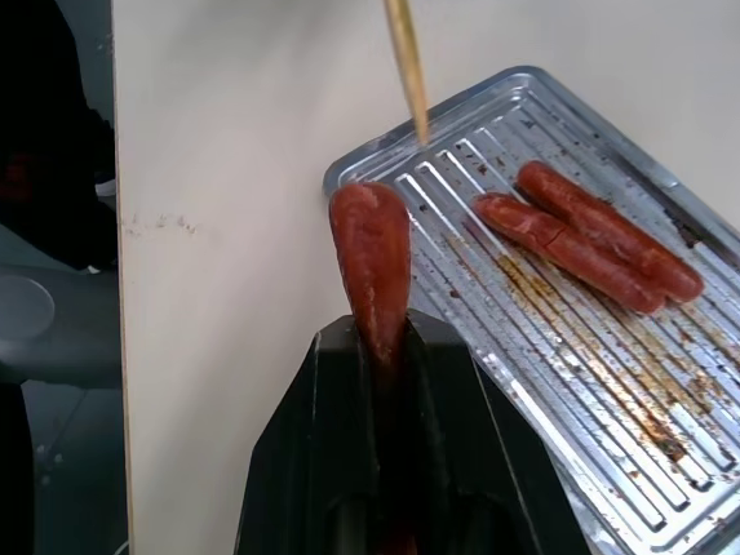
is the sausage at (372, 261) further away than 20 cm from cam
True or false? False.
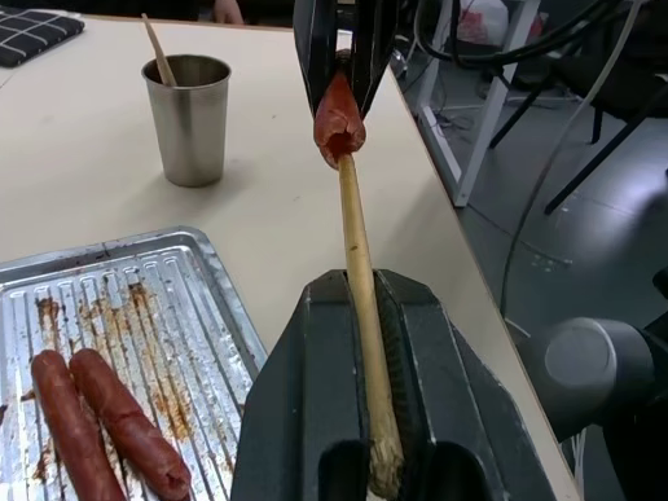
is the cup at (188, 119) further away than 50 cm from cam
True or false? False.
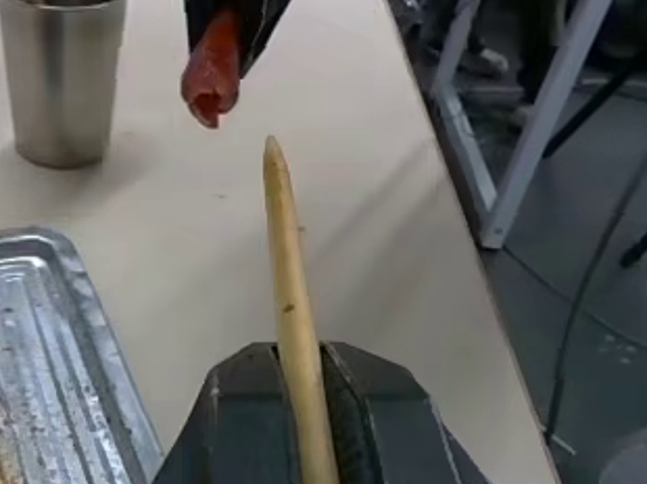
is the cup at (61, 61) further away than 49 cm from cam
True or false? False.
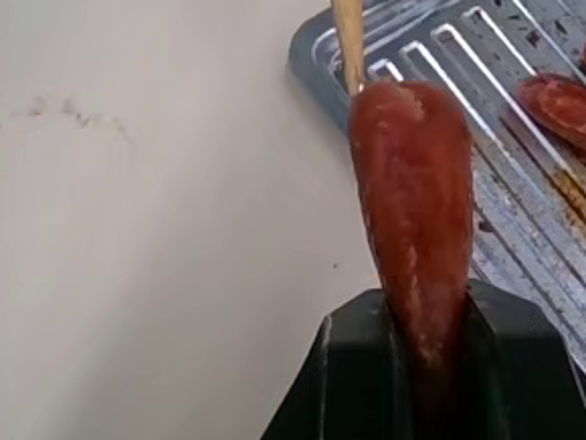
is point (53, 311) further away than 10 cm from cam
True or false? True.
